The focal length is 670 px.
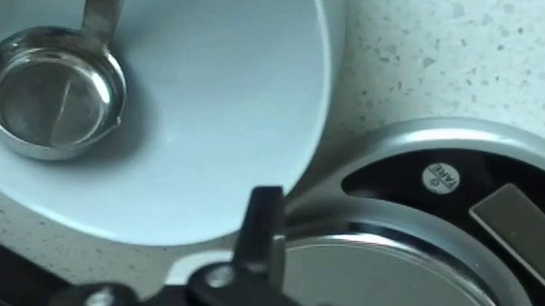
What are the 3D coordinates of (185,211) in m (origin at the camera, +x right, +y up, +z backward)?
(-0.034, -0.023, -0.271)

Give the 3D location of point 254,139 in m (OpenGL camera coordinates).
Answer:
(-0.007, 0.006, -0.271)

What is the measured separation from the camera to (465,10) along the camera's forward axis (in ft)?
0.817

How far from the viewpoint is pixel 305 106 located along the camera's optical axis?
0.238m

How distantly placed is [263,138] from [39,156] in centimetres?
9.2

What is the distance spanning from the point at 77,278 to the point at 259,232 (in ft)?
0.969

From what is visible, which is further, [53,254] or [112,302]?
[53,254]

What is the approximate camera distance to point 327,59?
0.204 metres

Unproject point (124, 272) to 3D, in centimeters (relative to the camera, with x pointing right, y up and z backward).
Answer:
(-8.1, -6.6, -38.5)

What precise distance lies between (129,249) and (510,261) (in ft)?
0.662

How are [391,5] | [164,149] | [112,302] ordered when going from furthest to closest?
[164,149]
[391,5]
[112,302]

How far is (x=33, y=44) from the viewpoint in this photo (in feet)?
0.926

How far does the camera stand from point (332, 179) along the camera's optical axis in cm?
28.3

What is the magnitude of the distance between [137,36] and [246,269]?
0.193 meters

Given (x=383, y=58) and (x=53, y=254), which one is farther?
(x=53, y=254)

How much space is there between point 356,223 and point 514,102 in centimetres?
8.3

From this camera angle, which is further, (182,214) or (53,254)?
(53,254)

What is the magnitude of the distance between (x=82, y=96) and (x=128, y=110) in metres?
0.023

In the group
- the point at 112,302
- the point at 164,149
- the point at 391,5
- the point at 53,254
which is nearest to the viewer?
the point at 112,302

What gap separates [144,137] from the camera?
30.7 cm

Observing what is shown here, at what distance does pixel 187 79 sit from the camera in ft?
0.971

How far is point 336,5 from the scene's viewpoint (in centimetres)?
22.2

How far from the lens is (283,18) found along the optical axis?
10.38 inches
